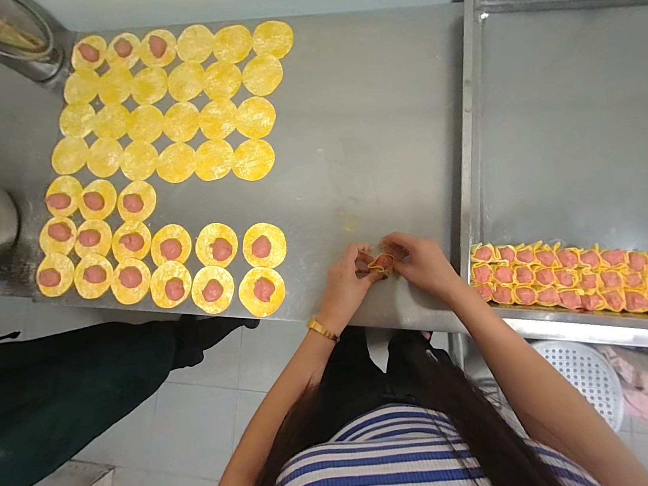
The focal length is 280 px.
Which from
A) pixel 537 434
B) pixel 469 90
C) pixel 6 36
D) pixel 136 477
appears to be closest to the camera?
pixel 537 434

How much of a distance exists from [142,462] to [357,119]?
162.9 centimetres

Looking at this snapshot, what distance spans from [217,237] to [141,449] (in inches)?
50.79

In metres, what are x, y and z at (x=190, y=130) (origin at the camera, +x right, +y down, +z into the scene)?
(-0.269, -0.226, 0.564)

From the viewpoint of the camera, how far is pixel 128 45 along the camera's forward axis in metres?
0.596

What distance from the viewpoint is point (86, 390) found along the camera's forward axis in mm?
596

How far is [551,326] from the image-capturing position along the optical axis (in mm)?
448

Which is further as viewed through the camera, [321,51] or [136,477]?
[136,477]

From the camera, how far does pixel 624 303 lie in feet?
1.331

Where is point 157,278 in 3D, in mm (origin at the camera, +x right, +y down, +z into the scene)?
(-316, 67, 534)

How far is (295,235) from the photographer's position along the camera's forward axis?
515 millimetres

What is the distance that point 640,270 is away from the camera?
0.408 meters

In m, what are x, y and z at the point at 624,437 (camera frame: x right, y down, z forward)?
(1.085, 0.700, 1.013)

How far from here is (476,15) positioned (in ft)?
1.675

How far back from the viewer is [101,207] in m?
0.562

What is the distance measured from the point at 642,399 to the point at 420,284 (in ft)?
4.384

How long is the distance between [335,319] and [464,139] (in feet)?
1.141

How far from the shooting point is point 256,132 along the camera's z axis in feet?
1.806

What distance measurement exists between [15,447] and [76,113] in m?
0.631

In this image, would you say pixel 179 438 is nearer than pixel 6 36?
No

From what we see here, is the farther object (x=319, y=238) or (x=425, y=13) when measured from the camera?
(x=425, y=13)

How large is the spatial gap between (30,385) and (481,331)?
765 mm

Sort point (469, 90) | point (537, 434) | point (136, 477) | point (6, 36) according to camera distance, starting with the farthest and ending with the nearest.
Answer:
1. point (136, 477)
2. point (6, 36)
3. point (469, 90)
4. point (537, 434)
